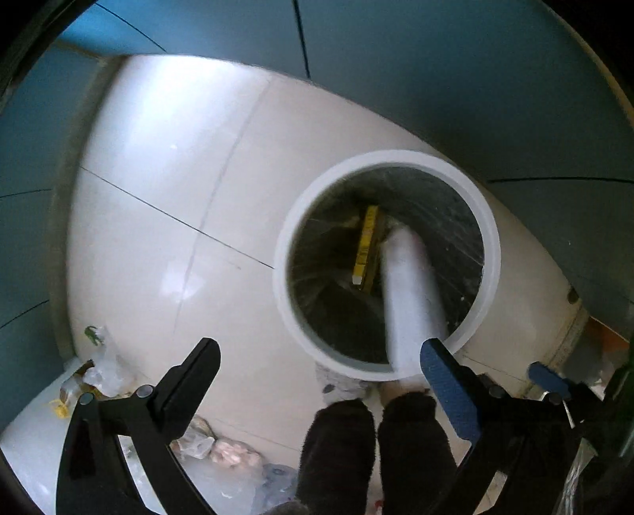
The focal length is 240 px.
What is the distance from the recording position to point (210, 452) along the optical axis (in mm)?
602

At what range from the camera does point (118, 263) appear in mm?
511

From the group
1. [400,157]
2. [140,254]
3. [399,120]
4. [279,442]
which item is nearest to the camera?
[400,157]

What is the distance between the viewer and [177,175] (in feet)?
1.461

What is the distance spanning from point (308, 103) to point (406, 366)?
466 millimetres

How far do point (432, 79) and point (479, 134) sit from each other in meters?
0.102

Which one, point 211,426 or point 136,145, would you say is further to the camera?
point 211,426

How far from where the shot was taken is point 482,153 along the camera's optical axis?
26.8 centimetres

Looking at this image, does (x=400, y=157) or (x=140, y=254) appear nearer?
(x=400, y=157)

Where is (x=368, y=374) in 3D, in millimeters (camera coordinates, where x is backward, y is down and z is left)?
(-236, 112, -54)

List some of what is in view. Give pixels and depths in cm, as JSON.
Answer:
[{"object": "floor", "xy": [167, 166], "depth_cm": 44.2}]

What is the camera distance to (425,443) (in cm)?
33.6

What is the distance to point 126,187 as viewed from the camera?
1.505 feet

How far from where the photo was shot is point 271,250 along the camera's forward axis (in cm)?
47.3

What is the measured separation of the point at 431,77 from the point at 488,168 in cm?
21.0

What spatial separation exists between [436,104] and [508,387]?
0.794 metres

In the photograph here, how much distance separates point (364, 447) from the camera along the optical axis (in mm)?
372

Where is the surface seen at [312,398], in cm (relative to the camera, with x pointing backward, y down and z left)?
(-56.0, 33.3, 1.2)
